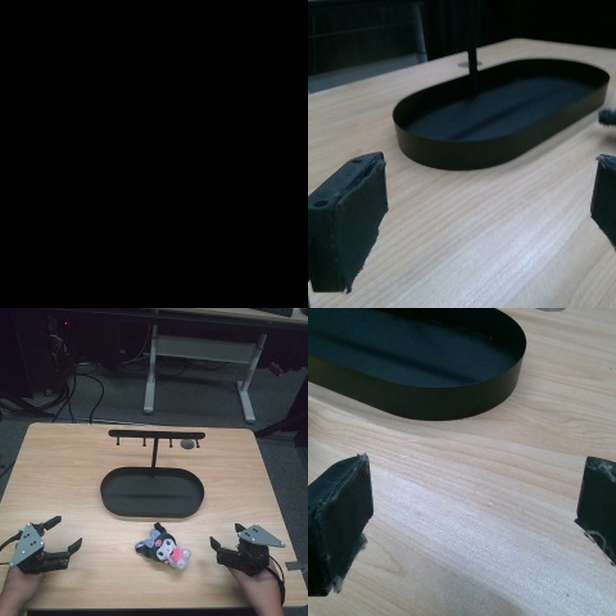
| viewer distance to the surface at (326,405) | 21 cm |
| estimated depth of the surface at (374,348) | 27 cm |
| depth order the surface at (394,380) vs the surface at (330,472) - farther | the surface at (394,380) |
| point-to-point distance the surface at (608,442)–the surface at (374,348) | 22 cm |
